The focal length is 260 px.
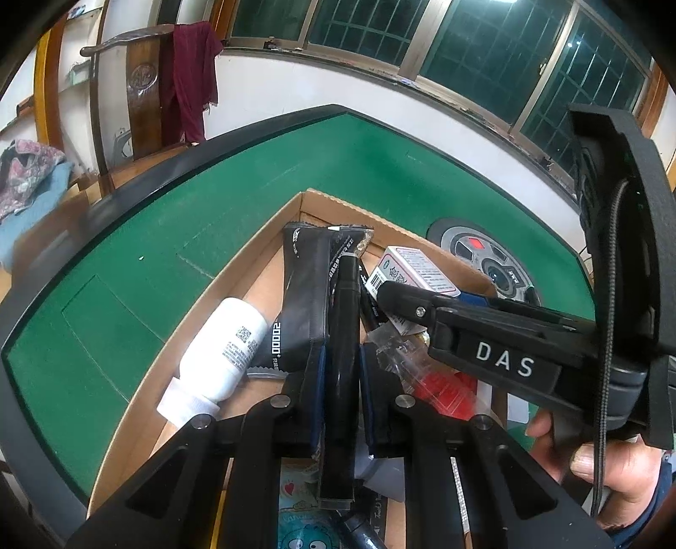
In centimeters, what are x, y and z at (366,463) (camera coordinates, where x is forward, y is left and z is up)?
(9.1, -1.2, -7.5)

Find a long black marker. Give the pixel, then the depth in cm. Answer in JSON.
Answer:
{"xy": [342, 321], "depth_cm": 12.7}

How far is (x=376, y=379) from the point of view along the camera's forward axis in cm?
8.8

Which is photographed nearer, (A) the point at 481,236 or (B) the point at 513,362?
(B) the point at 513,362

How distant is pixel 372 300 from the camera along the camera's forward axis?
0.168 metres

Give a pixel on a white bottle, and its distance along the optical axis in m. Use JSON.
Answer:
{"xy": [224, 346], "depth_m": 0.119}

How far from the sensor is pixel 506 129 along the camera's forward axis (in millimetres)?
940

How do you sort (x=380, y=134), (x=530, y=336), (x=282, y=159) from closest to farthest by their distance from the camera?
(x=530, y=336), (x=282, y=159), (x=380, y=134)

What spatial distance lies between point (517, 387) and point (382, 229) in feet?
0.567

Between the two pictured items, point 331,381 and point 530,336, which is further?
point 331,381

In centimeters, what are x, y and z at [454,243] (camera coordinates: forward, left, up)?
(30.3, -14.6, 5.4)

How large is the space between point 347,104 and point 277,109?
1.353 ft

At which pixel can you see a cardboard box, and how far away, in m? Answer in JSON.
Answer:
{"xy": [254, 262], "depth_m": 0.177}

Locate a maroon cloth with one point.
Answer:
[186, 76]

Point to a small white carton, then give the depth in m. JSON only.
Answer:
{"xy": [411, 270], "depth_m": 0.147}

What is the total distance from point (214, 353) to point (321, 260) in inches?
3.26

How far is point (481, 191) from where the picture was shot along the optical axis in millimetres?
487

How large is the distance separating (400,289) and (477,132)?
4.151 ft

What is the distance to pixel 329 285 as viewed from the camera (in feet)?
0.488

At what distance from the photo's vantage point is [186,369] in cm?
10.9

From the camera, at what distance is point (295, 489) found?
9.2 centimetres

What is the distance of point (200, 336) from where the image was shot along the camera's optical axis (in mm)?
122

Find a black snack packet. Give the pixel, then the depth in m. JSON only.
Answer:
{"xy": [306, 296], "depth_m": 0.144}
